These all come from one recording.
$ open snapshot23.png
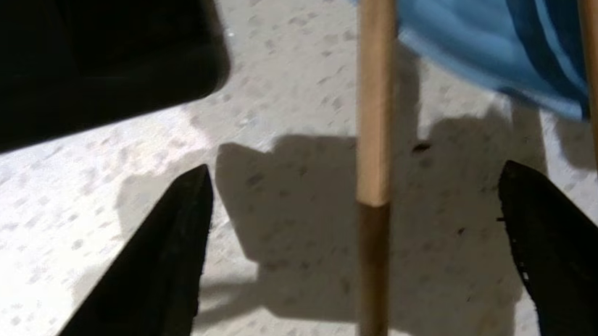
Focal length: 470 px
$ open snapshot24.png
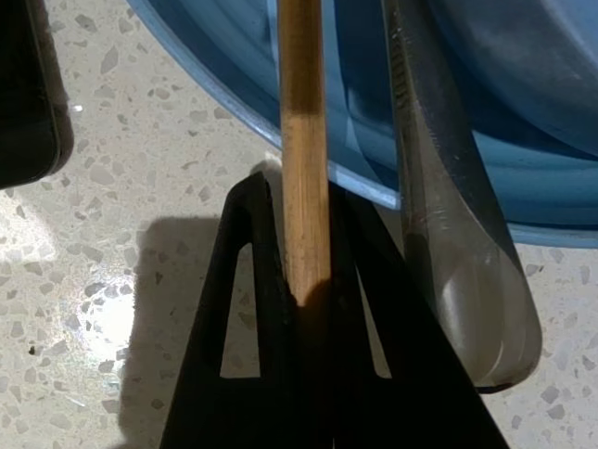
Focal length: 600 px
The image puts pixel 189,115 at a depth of 136 mm.
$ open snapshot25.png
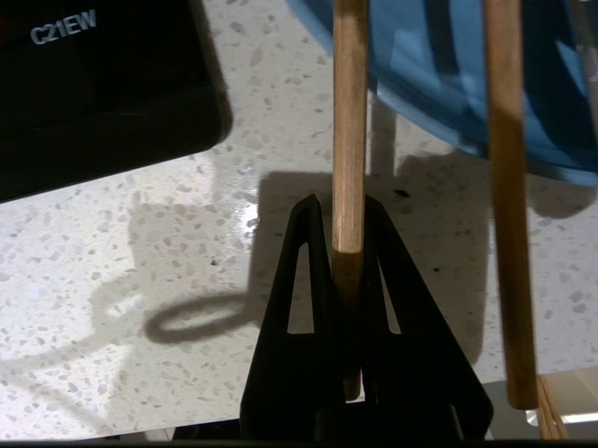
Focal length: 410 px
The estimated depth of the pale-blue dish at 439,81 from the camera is 115 mm.
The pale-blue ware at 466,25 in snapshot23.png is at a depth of 124 mm.
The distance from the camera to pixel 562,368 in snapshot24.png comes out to 146 mm.
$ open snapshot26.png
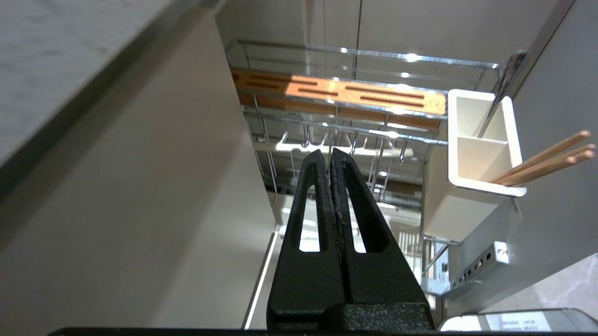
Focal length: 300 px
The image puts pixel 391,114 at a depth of 467 mm.
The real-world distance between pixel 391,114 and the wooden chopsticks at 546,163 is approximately 211 mm.
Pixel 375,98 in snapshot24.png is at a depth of 127 mm.
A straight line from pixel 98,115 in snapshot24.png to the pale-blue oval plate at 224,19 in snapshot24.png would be 37 mm long.
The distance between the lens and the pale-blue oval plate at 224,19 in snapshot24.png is 124 mm.
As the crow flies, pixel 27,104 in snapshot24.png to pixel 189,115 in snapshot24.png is 36 mm.
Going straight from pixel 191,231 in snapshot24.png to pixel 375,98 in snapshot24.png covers 50 mm.
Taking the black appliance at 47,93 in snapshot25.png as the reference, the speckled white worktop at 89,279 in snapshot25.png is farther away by 20 mm.
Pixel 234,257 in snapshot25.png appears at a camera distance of 141 mm.
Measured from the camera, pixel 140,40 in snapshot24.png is 134 mm away.
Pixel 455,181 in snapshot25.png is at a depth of 127 mm.
